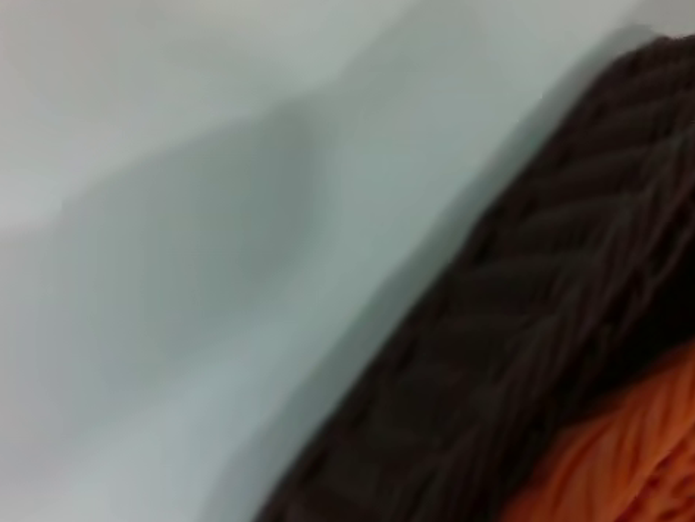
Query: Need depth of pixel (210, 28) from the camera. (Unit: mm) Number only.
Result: 230
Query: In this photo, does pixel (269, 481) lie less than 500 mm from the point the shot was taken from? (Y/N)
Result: Y
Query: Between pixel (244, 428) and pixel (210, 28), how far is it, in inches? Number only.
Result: 4
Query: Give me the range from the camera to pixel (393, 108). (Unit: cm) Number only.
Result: 27
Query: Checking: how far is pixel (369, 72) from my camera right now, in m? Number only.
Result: 0.26
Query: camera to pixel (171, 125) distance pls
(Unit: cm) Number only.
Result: 23
